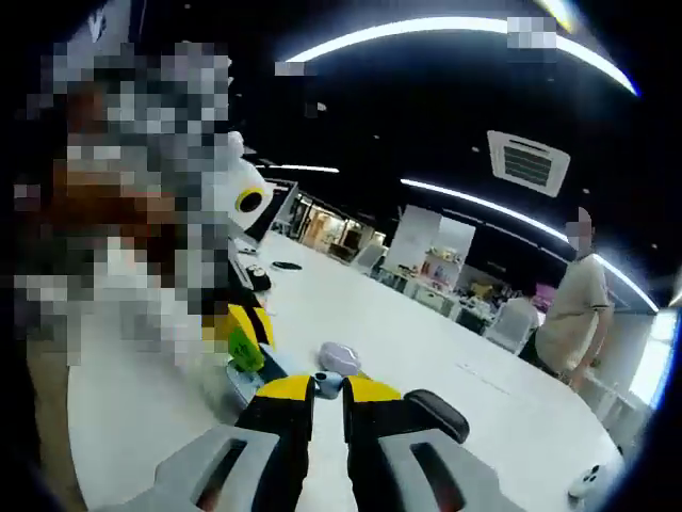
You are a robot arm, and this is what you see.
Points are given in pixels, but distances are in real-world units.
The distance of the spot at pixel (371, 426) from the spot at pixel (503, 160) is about 111 inches.
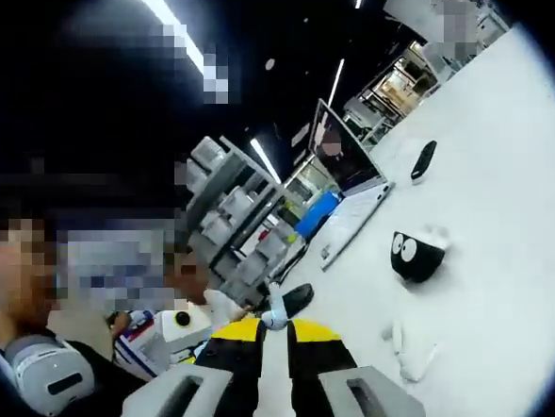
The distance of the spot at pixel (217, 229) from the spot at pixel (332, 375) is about 89 inches.
